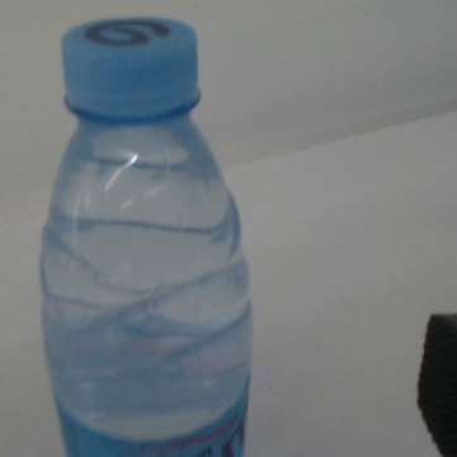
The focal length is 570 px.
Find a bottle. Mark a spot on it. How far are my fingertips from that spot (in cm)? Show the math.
Where the fingertips would meet: at (195, 369), depth ~ 11.9 cm
Bottle: at (180, 361), depth ~ 27.1 cm
Forward = object depth - fingertip depth = 27.1 - 11.9 = 15.2 cm
Right of the fingertips ~ -0.2 cm
Down from the fingertips ~ 3.3 cm
Total distance = sqrt(forward**2 + right**2 + down**2) = sqrt(15.2**2 + (-0.2)**2 + 3.3**2) = 15.6 cm
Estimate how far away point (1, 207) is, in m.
0.415
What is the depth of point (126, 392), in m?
0.257
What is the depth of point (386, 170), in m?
0.397
